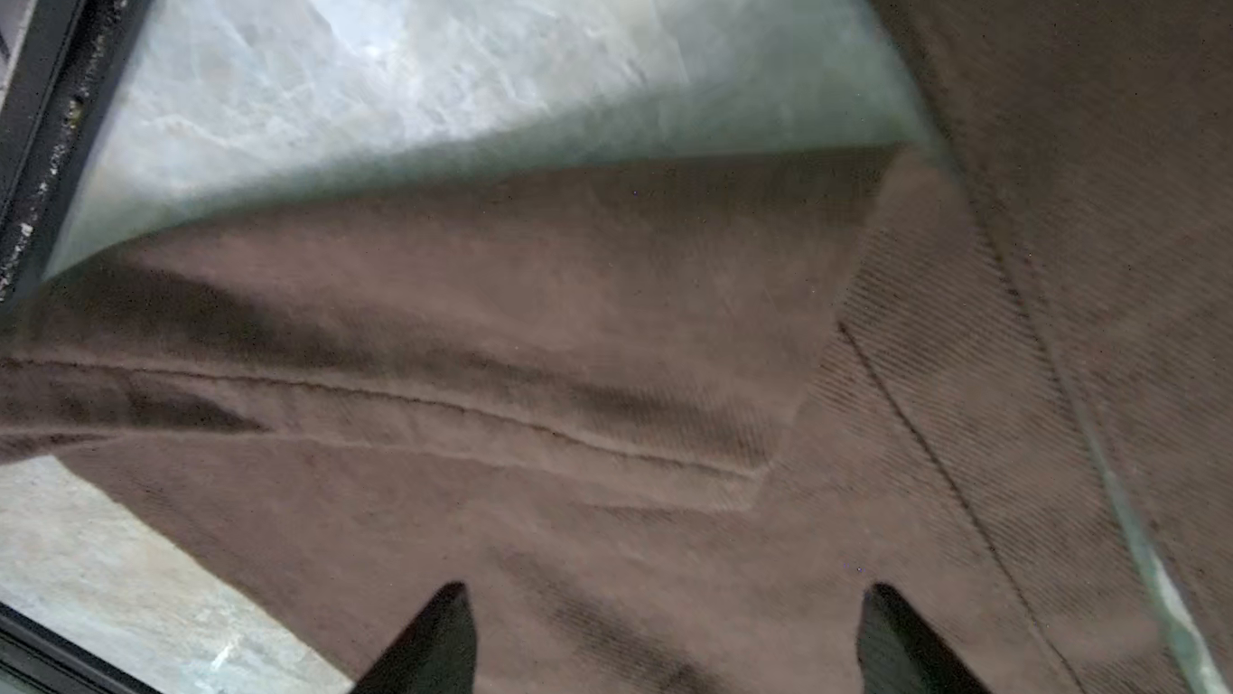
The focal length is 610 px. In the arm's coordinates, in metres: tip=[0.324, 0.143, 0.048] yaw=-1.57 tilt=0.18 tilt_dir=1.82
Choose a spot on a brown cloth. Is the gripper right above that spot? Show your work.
Brown cloth: pixel (668, 400)
Spot straight below the gripper: (686, 458)
Error right in the image ≈ -0.004 m
Error up in the image ≈ 0.011 m
Image right, in the arm's axes = (cos(yaw), sin(yaw)) = (cos(-1.57), sin(-1.57)) = (0.001, -1.000)
Image up, in the arm's axes = (-sin(yaw), cos(yaw)) = (1.000, 0.001)
Move = error right * image right + error up * image up = -0.004 * (0.001, -1.000) + 0.011 * (1.000, 0.001) = (0.011, 0.004) m
Goal = tip + move = (0.324, 0.143) + (0.011, 0.004) = (0.335, 0.147) m
Length of the move = sqrt(0.011^2 + 0.004^2) = 0.012 m
Lined up (within 0.02 m)? 0.012 < 0.02, so yes
